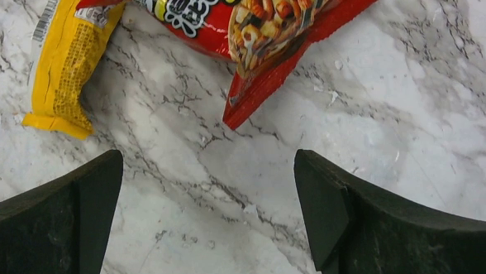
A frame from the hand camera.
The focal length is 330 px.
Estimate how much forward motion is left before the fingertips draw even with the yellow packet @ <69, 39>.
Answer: 7.5 cm.
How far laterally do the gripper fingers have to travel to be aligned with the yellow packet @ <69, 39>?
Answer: Left 8.1 cm.
